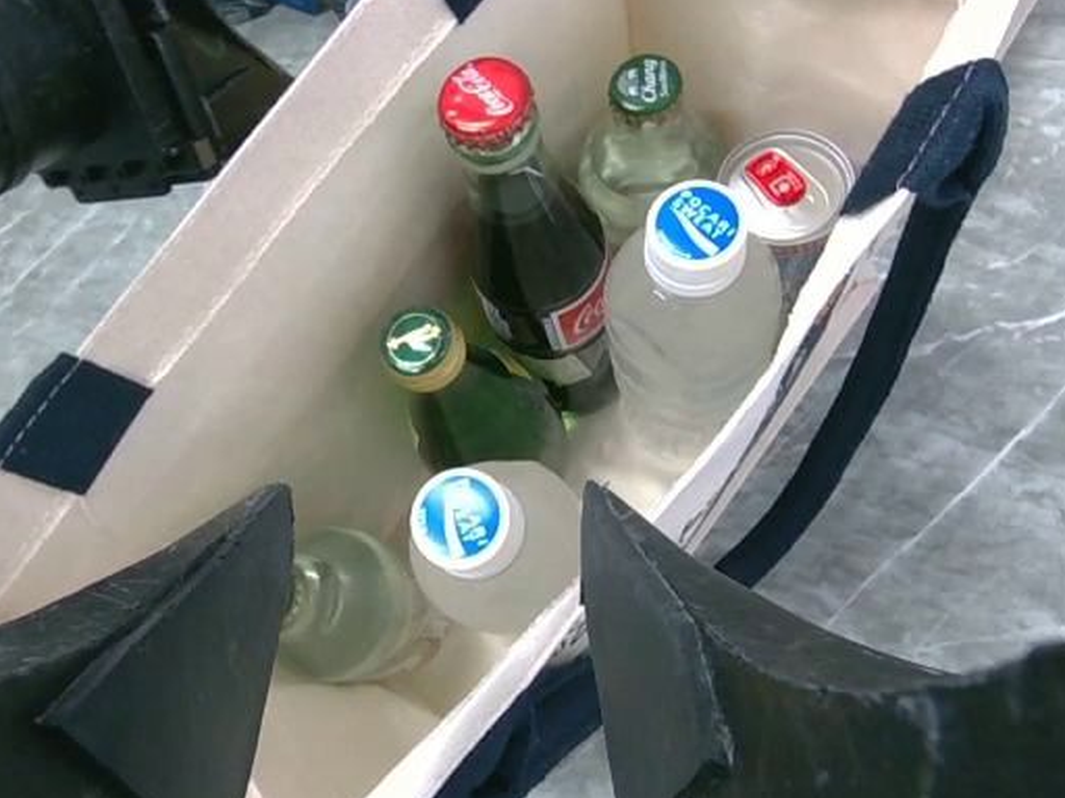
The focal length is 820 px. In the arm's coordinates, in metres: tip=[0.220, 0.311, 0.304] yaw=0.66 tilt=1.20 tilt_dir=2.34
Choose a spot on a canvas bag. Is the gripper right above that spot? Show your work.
Canvas bag: pixel (799, 19)
Spot straight below the gripper: (541, 571)
Error right in the picture ≈ 0.097 m
Error up in the picture ≈ 0.188 m
Picture right, in the arm's axes = (cos(yaw), sin(yaw)) = (cos(0.66), sin(0.66)) = (0.790, 0.613)
Picture up, in the arm's axes = (-sin(yaw), cos(yaw)) = (-0.613, 0.790)
Move = error right × picture right + error up × picture up = 0.097 × (0.790, 0.613) + 0.188 × (-0.613, 0.790) = (-0.039, 0.208) m
Target = tip + move = (0.220, 0.311) + (-0.039, 0.208) = (0.181, 0.519) m
Distance to move = √((-0.039)² + 0.208²) = 0.212 m
Lined up (within 0.02 m)? 0.212 ≥ 0.02, so no
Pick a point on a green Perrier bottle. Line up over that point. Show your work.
Green Perrier bottle: pixel (475, 410)
Spot straight below the gripper: (541, 571)
Error right in the picture ≈ -0.032 m
Error up in the picture ≈ 0.068 m
Picture right, in the arm's axes = (cos(yaw), sin(yaw)) = (cos(0.66), sin(0.66)) = (0.790, 0.613)
Picture up, in the arm's axes = (-sin(yaw), cos(yaw)) = (-0.613, 0.790)
Move = error right × picture right + error up × picture up = -0.032 × (0.790, 0.613) + 0.068 × (-0.613, 0.790) = (-0.067, 0.034) m
Target = tip + move = (0.220, 0.311) + (-0.067, 0.034) = (0.153, 0.345) m
Distance to move = √((-0.067)² + 0.034²) = 0.075 m
Already lined up (within 0.02 m)? 0.075 ≥ 0.02, so no
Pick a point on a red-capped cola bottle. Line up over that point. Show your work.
Red-capped cola bottle: pixel (539, 252)
Spot straight below the gripper: (541, 571)
Error right in the picture ≈ 0.002 m
Error up in the picture ≈ 0.111 m
Picture right, in the arm's axes = (cos(yaw), sin(yaw)) = (cos(0.66), sin(0.66)) = (0.790, 0.613)
Picture up, in the arm's axes = (-sin(yaw), cos(yaw)) = (-0.613, 0.790)
Move = error right × picture right + error up × picture up = 0.002 × (0.790, 0.613) + 0.111 × (-0.613, 0.790) = (-0.066, 0.089) m
Target = tip + move = (0.220, 0.311) + (-0.066, 0.089) = (0.154, 0.400) m
Distance to move = √((-0.066)² + 0.089²) = 0.111 m
Already lined up (within 0.02 m)? 0.111 ≥ 0.02, so no
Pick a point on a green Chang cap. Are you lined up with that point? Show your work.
Green Chang cap: pixel (645, 82)
Spot straight below the gripper: (541, 571)
Error right in the picture ≈ 0.043 m
Error up in the picture ≈ 0.181 m
Picture right, in the arm's axes = (cos(yaw), sin(yaw)) = (cos(0.66), sin(0.66)) = (0.790, 0.613)
Picture up, in the arm's axes = (-sin(yaw), cos(yaw)) = (-0.613, 0.790)
Move = error right × picture right + error up × picture up = 0.043 × (0.790, 0.613) + 0.181 × (-0.613, 0.790) = (-0.077, 0.169) m
Target = tip + move = (0.220, 0.311) + (-0.077, 0.169) = (0.143, 0.480) m
Distance to move = √((-0.077)² + 0.169²) = 0.186 m
Lined up (within 0.02 m)? 0.186 ≥ 0.02, so no
